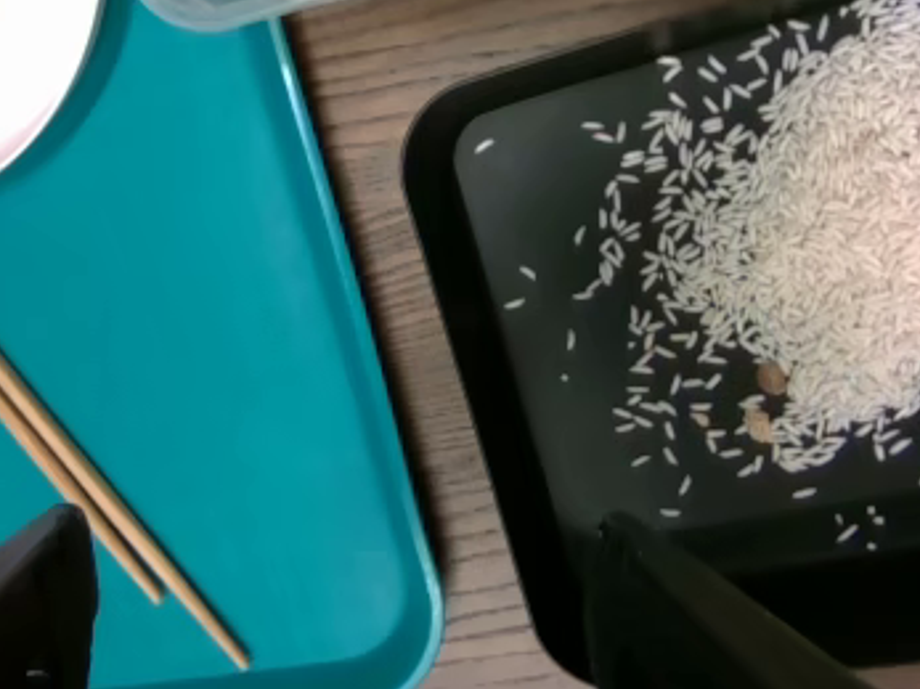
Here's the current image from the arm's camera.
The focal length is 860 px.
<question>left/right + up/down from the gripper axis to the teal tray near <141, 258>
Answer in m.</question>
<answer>left by 0.072 m; down by 0.064 m</answer>
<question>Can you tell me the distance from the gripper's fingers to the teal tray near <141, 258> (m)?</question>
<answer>0.229 m</answer>
